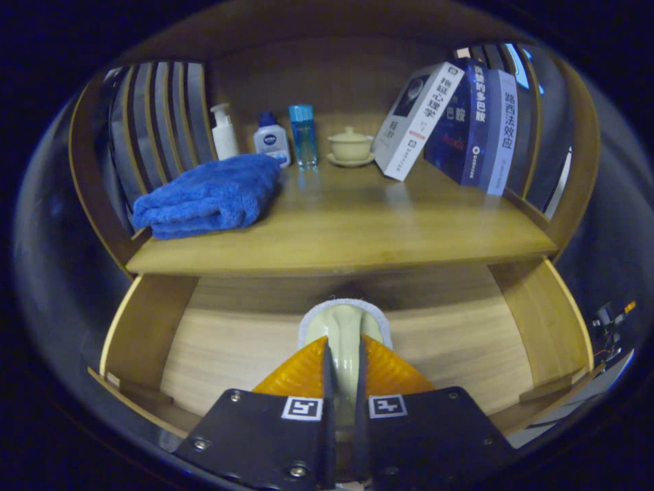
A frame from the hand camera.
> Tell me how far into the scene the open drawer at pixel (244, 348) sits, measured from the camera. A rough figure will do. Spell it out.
Nine inches.
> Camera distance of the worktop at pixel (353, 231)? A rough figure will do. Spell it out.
Nine inches.
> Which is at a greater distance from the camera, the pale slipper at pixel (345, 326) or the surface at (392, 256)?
The surface at (392, 256).
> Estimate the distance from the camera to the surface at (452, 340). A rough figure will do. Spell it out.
Nine inches.
